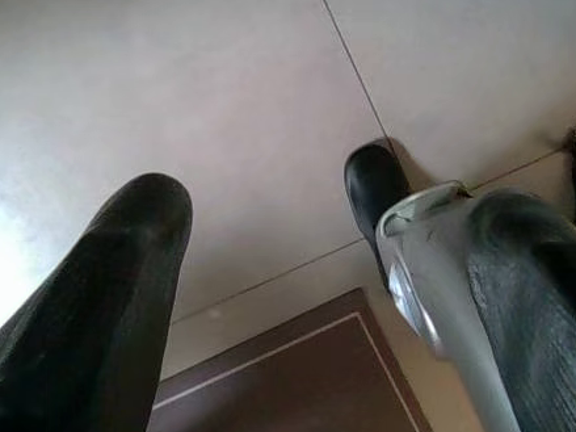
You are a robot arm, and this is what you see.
<question>Looking at this photo, what's the depth of point (246,131)? No need to be exact. Reply in plain English.</question>
<answer>The depth is 25 in.</answer>
<question>How far away does point (539,74) sit from the point where this was shot? No need to be exact. Reply in plain English.</question>
<answer>About 24 in.</answer>
<question>I need the actual distance from point (543,242) to point (246,131), not the on-screen one. No need to be exact. Reply in plain English.</question>
<answer>Straight line: 23 in.</answer>
<question>Is the distance from the camera to point (543,242) smaller than the distance from the camera to point (452,424)?</question>
<answer>Yep</answer>
